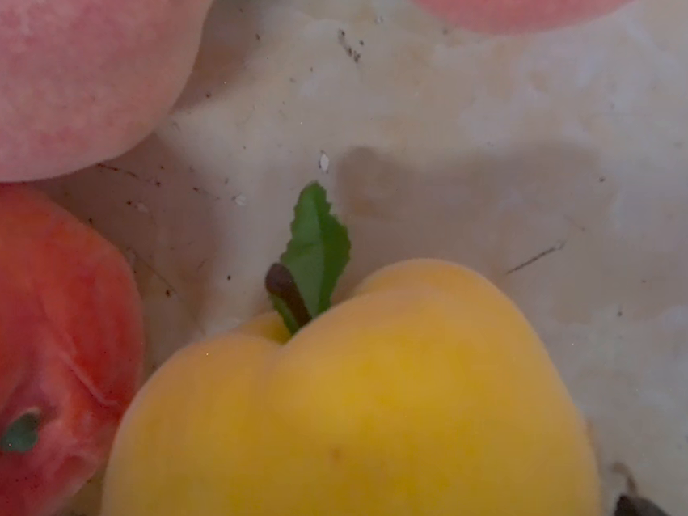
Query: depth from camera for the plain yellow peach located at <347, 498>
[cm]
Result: 7.4 centimetres
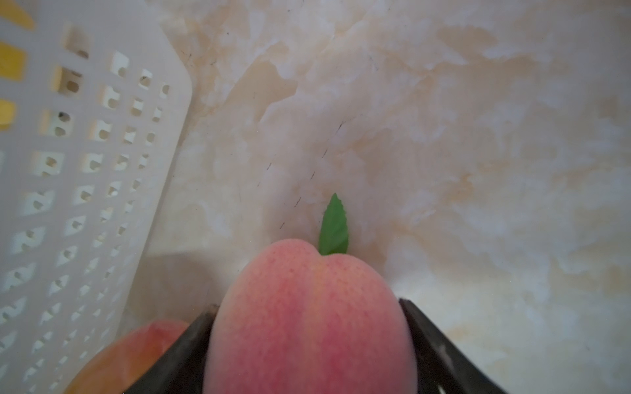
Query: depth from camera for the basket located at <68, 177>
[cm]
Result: 7.3 centimetres
